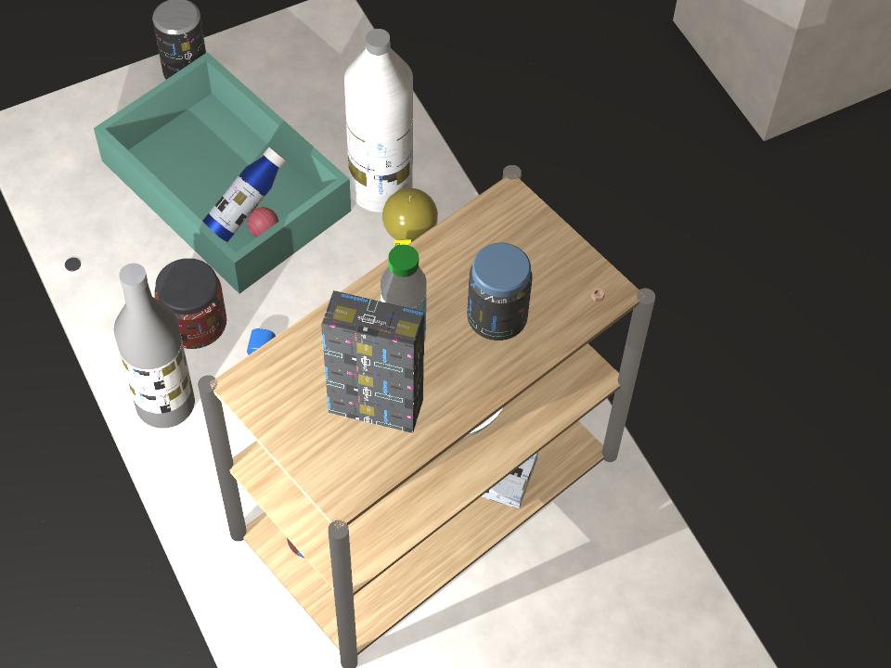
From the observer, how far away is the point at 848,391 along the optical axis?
9.451 feet

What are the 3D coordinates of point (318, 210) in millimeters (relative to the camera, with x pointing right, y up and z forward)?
(-170, 166, 2244)

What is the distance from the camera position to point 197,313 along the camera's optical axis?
6.971 feet

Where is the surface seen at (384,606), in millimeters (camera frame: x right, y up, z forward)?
(-73, -326, 2006)

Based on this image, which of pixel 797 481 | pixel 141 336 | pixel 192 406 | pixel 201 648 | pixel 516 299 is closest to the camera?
pixel 516 299

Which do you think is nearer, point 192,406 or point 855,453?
point 192,406

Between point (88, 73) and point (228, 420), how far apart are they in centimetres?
129.7

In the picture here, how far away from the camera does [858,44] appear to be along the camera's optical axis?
302.7cm

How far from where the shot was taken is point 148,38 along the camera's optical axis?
3258 millimetres

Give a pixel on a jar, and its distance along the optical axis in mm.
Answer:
(499, 291), 1686 mm

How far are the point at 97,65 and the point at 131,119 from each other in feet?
3.16

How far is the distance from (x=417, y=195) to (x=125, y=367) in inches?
18.50

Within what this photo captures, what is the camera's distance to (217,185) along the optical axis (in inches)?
91.61

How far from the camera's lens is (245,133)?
237.5 cm

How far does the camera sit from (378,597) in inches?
79.20

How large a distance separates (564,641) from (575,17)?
1.65m

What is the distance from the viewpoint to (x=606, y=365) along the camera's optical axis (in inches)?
77.61

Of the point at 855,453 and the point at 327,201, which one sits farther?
the point at 855,453
